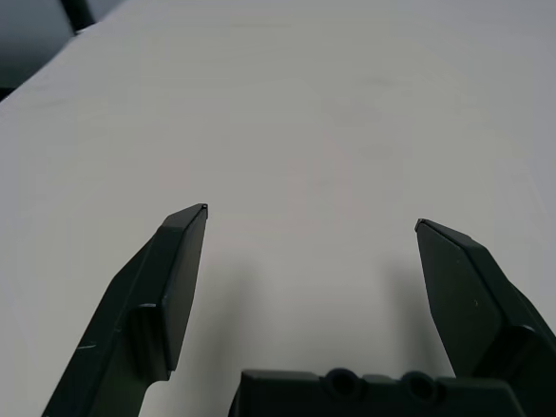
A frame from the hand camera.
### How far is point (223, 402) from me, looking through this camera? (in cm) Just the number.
14.3

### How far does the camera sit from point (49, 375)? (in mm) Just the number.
153

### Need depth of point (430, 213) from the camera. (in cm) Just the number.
20.1

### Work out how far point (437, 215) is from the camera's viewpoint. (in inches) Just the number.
7.9

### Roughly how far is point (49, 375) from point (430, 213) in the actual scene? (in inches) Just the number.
7.6

